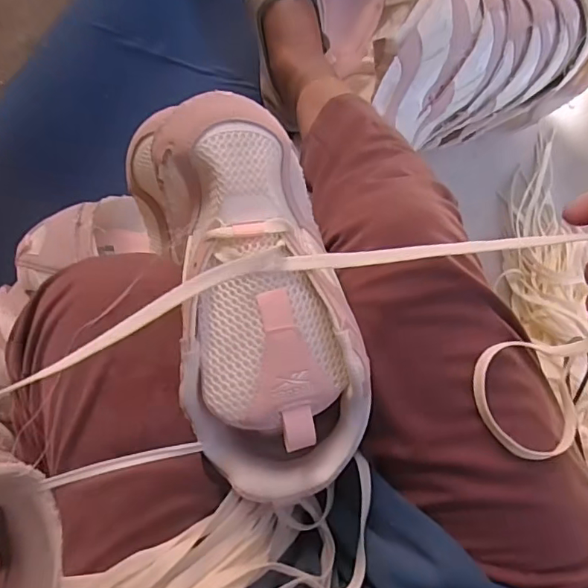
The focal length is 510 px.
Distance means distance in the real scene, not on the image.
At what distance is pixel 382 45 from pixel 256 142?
346 mm

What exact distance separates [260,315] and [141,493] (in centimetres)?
11.4

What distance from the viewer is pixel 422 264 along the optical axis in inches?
11.17

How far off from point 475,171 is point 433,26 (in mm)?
230

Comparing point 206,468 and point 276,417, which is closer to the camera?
point 276,417

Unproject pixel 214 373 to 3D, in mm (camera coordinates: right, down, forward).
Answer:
(-40, 40, 256)

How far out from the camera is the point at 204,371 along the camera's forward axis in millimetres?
259

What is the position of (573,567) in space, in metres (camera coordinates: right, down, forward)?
(0.157, 0.153, 0.286)

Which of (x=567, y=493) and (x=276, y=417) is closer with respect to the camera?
(x=276, y=417)

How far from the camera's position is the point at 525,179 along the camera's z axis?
2.294 ft

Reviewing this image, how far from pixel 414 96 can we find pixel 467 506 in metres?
0.42

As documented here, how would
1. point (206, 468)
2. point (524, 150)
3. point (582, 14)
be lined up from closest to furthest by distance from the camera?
point (206, 468)
point (582, 14)
point (524, 150)

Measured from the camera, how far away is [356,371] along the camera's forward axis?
0.25m

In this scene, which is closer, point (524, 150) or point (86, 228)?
point (86, 228)

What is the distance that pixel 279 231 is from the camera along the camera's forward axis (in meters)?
0.27

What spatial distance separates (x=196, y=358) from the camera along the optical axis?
258mm

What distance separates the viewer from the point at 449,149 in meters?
0.73

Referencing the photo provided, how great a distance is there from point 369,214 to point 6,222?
0.52 metres

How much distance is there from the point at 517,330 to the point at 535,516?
0.341ft

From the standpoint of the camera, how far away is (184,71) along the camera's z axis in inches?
26.12

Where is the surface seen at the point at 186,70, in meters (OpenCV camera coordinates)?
(-0.140, -0.291, 0.664)

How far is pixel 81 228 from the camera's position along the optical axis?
19.04 inches

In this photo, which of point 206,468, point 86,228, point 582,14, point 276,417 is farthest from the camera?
point 582,14
